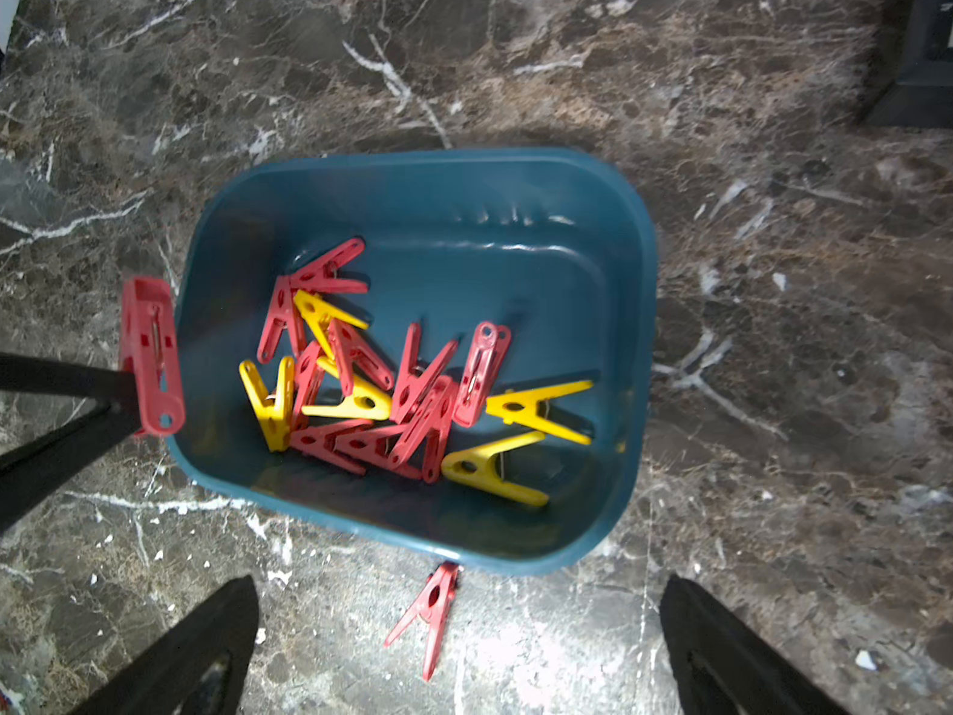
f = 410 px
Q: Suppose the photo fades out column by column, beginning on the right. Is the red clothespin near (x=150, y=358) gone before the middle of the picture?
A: No.
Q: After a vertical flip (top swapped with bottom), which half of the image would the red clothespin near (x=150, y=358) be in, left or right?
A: Left.
